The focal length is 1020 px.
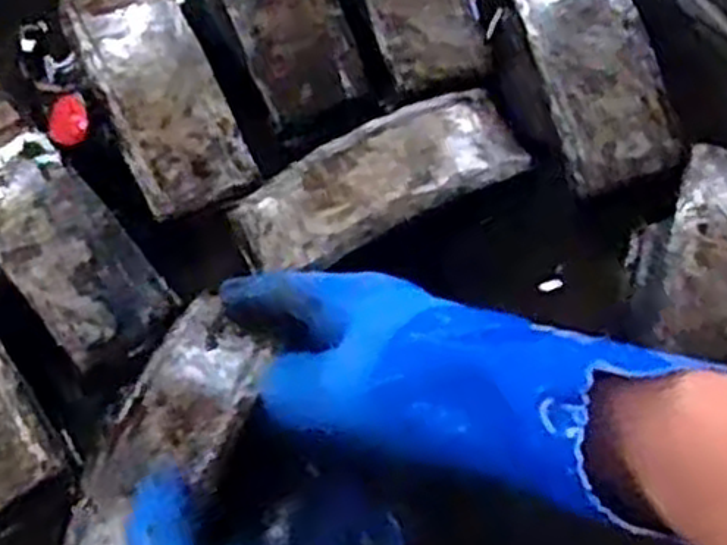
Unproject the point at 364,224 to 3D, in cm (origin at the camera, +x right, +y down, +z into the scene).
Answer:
(0.1, -2.5, 52.1)

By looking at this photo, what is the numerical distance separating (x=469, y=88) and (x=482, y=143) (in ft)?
0.13

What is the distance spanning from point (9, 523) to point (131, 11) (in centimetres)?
28.3

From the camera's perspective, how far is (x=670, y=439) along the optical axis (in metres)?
0.35

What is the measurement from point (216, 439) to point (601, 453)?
7.58 inches

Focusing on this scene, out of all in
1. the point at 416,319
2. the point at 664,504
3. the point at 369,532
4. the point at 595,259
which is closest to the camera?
the point at 664,504

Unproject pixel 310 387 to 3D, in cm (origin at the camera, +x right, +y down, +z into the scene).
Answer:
(-2.3, 5.0, 44.3)

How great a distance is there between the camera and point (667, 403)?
354 millimetres

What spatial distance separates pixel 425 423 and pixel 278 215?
0.19m

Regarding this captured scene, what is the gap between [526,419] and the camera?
0.35m

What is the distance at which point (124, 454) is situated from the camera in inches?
19.30

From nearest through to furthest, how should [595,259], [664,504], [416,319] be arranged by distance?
1. [664,504]
2. [416,319]
3. [595,259]

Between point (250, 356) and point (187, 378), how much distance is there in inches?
1.31

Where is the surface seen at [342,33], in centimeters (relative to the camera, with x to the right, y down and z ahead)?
(-1.1, -13.4, 57.3)

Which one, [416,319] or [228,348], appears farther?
[228,348]

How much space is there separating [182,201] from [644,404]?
0.29 metres

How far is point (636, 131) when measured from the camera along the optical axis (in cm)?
54.1

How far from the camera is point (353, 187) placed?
0.53 m

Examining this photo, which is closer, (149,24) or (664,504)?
(664,504)

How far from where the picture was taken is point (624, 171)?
542 mm

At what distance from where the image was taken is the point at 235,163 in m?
0.56

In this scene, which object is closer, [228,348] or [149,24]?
[228,348]

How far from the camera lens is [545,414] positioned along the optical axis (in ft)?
1.11
